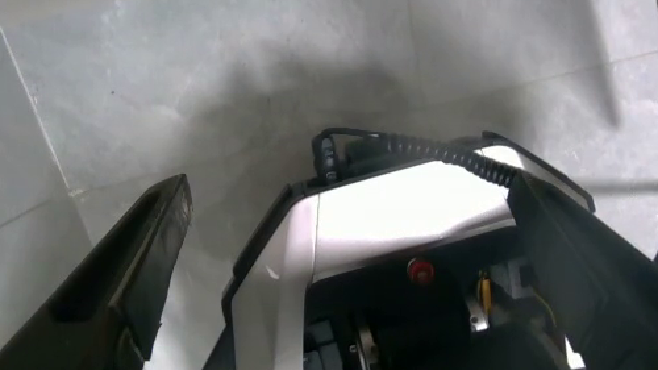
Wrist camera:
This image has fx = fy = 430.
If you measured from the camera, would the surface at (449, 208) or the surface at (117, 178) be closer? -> surface at (449, 208)
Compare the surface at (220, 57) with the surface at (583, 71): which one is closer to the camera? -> surface at (220, 57)
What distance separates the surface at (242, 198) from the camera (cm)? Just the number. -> 66.9
